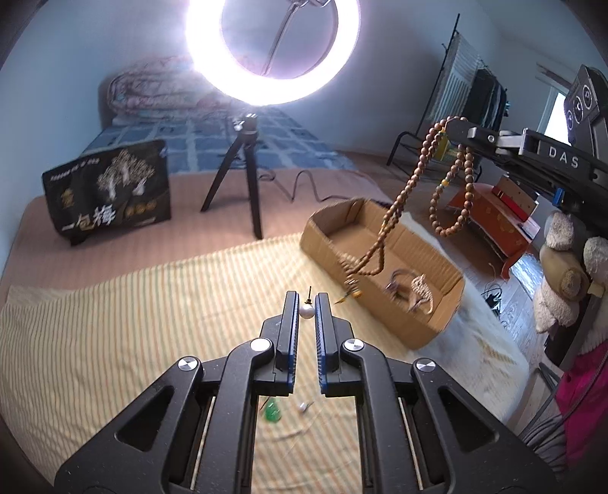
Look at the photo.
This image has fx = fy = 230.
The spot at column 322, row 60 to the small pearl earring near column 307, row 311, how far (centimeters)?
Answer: 34.9 cm
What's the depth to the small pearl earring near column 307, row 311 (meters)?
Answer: 0.125 m
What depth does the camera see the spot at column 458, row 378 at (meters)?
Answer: 0.261 m
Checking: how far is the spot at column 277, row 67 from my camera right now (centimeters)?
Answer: 26.3 cm
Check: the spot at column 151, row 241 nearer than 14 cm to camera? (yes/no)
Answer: No
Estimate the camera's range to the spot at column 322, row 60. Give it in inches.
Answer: 11.0 in
